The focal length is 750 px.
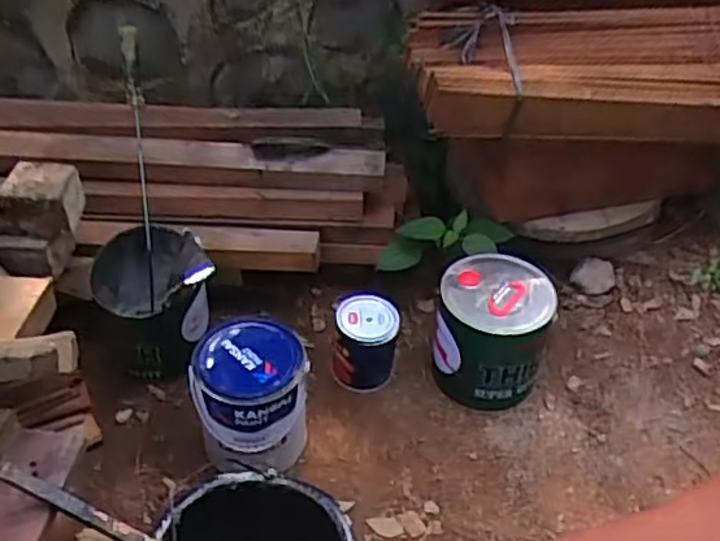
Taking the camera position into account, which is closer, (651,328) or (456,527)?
(456,527)

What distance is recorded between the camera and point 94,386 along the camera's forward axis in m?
1.267

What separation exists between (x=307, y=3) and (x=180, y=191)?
1.588 feet

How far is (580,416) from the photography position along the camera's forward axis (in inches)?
50.56

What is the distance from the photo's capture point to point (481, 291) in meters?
1.218

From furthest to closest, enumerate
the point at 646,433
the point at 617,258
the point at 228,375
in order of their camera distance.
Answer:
the point at 617,258 > the point at 646,433 > the point at 228,375

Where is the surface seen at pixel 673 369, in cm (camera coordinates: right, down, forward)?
(57.8, 18.3, 137.8)

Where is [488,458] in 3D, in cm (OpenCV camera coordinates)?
(20.8, 30.5, 121.5)

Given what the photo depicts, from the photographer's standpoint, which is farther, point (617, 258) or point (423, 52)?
point (617, 258)

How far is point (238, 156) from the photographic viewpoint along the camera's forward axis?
1355 mm

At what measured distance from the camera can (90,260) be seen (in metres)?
1.317

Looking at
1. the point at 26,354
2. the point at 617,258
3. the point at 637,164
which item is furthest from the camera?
the point at 617,258

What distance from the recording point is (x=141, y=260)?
1352mm

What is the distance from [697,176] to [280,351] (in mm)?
908

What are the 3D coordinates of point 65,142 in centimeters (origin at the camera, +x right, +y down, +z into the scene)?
(-53.7, -23.4, 136.7)

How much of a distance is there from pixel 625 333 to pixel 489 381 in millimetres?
359

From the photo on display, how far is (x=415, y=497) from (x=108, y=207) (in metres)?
0.757

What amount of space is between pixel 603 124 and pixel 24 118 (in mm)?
1260

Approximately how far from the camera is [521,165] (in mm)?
1329

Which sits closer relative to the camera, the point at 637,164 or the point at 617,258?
the point at 637,164

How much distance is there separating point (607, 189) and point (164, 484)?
3.135 ft

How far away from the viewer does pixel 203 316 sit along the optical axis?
1.237m

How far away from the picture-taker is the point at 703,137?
4.538 feet
